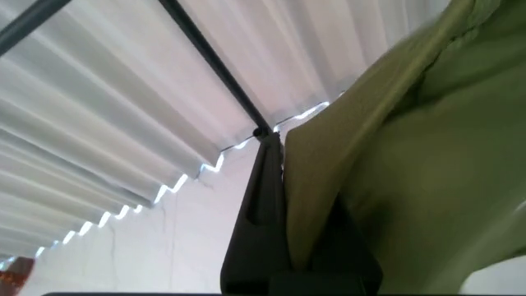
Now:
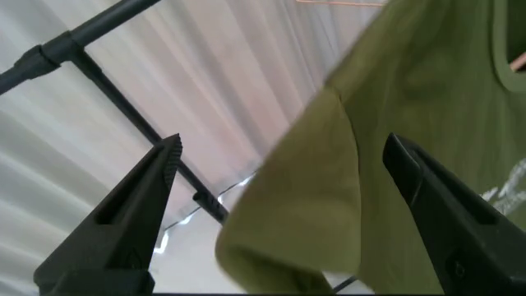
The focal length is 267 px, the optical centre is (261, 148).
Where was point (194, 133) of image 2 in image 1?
[256, 58]
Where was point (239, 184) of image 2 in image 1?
[297, 117]
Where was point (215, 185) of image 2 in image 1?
[273, 115]
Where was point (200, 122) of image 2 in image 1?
[265, 46]
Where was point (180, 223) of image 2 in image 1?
[235, 147]
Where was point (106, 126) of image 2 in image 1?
[170, 43]
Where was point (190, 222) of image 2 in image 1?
[245, 147]
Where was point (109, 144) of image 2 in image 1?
[173, 63]
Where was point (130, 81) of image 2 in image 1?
out of view
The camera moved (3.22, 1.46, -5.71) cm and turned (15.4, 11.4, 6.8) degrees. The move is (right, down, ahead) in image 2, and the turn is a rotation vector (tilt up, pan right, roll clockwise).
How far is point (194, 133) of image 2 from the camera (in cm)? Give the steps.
Same point in image 1: (256, 58)
Lens distortion: small
Without the rotation = (256, 58) rotated by (-15.4, -11.4, -6.8) degrees = (197, 136)
Parallax in x = 197 - 194 = 3 px, too small to triangulate
Depth by eye ≈ 133.8 cm
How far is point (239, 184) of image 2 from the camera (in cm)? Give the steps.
Same point in image 1: (297, 117)
Lens distortion: small
Without the rotation = (297, 117) rotated by (-15.4, -11.4, -6.8) degrees = (244, 188)
Parallax in x = 244 - 239 = 5 px, too small to triangulate
Depth by eye ≈ 159.4 cm
